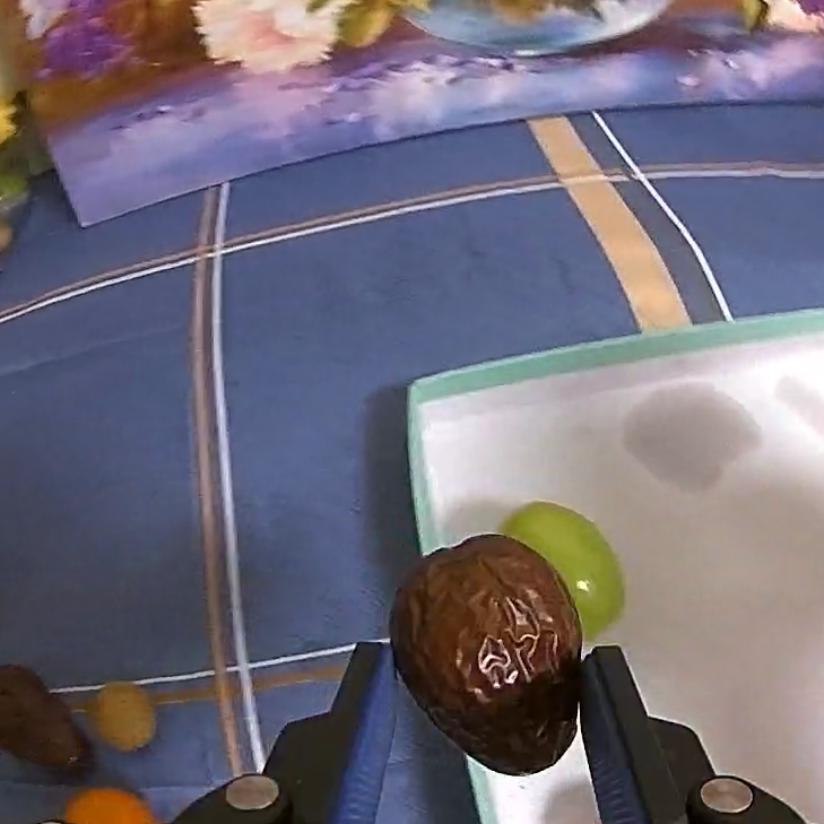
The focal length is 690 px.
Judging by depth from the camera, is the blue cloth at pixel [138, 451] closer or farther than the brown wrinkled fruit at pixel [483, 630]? farther
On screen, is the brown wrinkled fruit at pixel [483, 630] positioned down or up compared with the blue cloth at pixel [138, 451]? down
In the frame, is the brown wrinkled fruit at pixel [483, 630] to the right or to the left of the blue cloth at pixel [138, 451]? right
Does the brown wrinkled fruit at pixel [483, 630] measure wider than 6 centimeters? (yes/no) no
